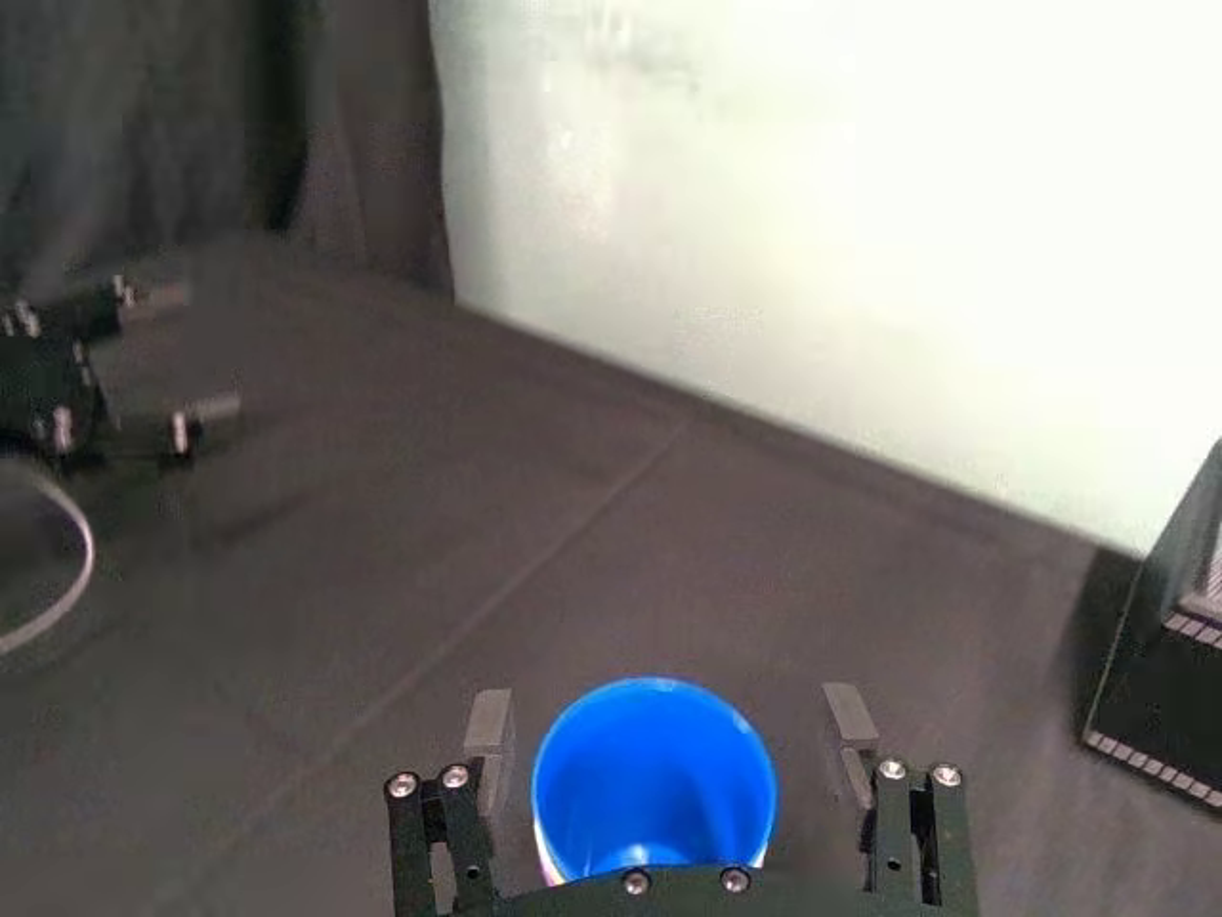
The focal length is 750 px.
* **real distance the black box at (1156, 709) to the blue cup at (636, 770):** 20.5 cm
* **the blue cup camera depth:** 25.1 cm
